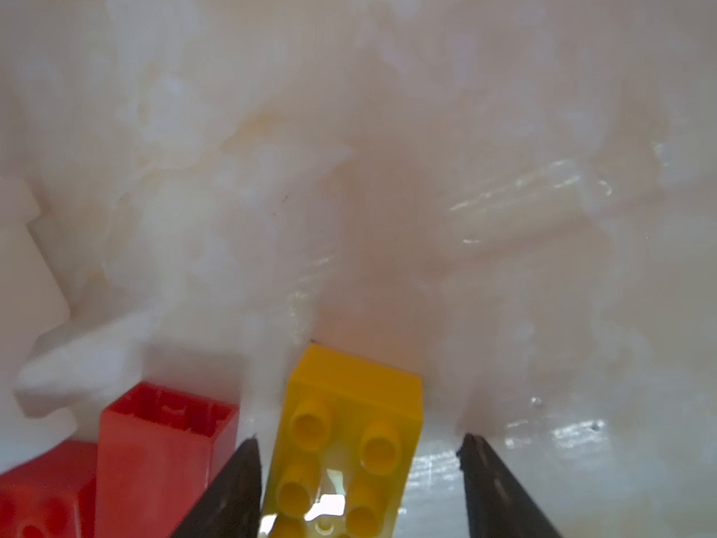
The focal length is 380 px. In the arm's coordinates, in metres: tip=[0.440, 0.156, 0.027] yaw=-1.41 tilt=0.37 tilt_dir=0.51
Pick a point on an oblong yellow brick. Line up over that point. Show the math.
Oblong yellow brick: at (345, 471)
Where the gripper would land: (359, 465)
Gap right in the picture ≈ -0.002 m
Gap up in the picture ≈ 0.003 m
Picture right, in the arm's axes = (cos(yaw), sin(yaw)) = (cos(-1.41), sin(-1.41)) = (0.160, -0.987)
Picture up, in the arm's axes = (-sin(yaw), cos(yaw)) = (0.987, 0.160)
Move = gap right · picture right + gap up · picture up = -0.002 · (0.160, -0.987) + 0.003 · (0.987, 0.160) = (0.003, 0.002) m
Target = tip + move = (0.440, 0.156) + (0.003, 0.002) = (0.443, 0.158) m
Distance to move = √(0.003² + 0.002²) = 0.004 m
Lined up to begin with (within 0.02 m)? 0.004 < 0.02, so yes
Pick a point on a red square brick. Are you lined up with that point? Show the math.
Red square brick: at (158, 476)
Where the gripper would land: (359, 465)
Gap right in the picture ≈ -0.051 m
Gap up in the picture ≈ -0.005 m
Picture right, in the arm's axes = (cos(yaw), sin(yaw)) = (cos(-1.41), sin(-1.41)) = (0.160, -0.987)
Picture up, in the arm's axes = (-sin(yaw), cos(yaw)) = (0.987, 0.160)
Move = gap right · picture right + gap up · picture up = -0.051 · (0.160, -0.987) + (-0.005) · (0.987, 0.160) = (-0.013, 0.050) m
Target = tip + move = (0.440, 0.156) + (-0.013, 0.050) = (0.427, 0.206) m
Distance to move = √((-0.013)² + 0.050²) = 0.052 m
Lined up (within 0.02 m)? 0.052 ≥ 0.02, so no
